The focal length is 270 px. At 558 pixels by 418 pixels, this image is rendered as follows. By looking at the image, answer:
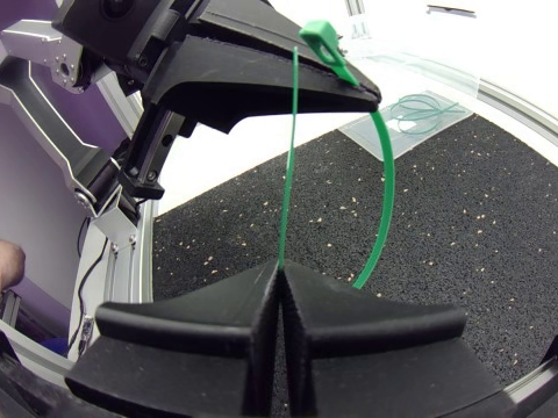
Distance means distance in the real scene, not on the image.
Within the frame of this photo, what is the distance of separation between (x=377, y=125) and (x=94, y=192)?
38.9 cm

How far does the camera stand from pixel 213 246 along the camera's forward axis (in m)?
0.342

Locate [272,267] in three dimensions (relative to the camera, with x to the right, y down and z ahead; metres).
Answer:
(-0.002, 0.021, 0.092)

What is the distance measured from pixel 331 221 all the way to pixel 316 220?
19 millimetres

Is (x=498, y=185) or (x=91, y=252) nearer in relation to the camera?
(x=498, y=185)

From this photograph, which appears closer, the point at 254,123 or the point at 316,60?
the point at 316,60

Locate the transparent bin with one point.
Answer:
(423, 95)

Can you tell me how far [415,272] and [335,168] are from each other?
19.1 centimetres

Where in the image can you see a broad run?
[390,174]

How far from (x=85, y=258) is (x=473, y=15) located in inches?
33.49

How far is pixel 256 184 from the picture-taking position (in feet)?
1.320

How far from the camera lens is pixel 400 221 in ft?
0.901

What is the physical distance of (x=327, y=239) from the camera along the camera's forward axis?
11.55 inches

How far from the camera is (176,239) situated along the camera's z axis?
1.232 feet

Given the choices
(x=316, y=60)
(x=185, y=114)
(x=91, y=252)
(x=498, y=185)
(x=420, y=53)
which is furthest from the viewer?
(x=91, y=252)

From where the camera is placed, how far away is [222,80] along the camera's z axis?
0.270 ft

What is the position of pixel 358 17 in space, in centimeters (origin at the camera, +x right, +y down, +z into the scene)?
(13.1, -31.5, 33.9)

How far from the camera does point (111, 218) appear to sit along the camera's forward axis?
1.147ft

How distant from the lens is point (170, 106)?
9.7 cm
